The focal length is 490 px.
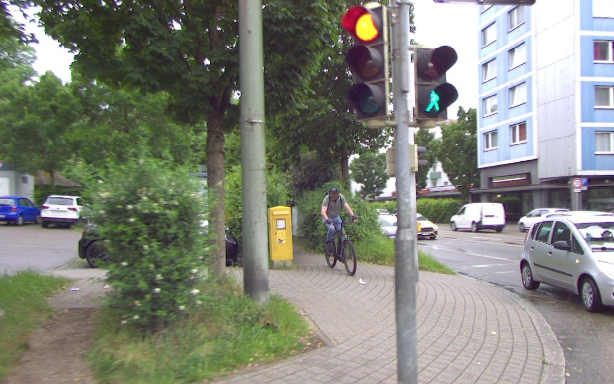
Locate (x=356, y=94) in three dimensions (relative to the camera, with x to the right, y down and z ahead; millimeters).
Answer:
(370, -700, 3718)

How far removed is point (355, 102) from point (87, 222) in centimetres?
250

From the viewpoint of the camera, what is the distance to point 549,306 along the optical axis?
27.8 ft

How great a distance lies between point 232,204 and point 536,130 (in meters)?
28.0

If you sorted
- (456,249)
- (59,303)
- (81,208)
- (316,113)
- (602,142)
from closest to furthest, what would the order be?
(81,208), (59,303), (316,113), (456,249), (602,142)

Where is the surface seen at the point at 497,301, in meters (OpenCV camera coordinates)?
(3.28, 1.82, 8.45)

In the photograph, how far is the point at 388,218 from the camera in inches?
602

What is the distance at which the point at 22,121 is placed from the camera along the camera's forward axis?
2662 cm

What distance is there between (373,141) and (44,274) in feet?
35.8

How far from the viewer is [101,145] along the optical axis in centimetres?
2706

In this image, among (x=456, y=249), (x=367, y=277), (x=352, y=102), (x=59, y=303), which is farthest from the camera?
(x=456, y=249)

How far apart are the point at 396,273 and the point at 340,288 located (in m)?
2.86

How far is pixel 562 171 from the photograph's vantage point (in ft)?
106

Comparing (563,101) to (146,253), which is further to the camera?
(563,101)

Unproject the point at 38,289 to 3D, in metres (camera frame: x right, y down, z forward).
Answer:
(-3.61, 1.27, 6.50)

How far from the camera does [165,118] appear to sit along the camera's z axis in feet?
28.2

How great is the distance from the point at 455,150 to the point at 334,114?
30.4 m

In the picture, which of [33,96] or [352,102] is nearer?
[352,102]

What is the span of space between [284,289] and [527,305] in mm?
4149

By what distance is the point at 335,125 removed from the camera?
15941mm

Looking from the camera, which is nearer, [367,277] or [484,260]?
[367,277]

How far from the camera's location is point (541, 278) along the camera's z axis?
33.3ft

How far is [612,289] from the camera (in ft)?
25.4
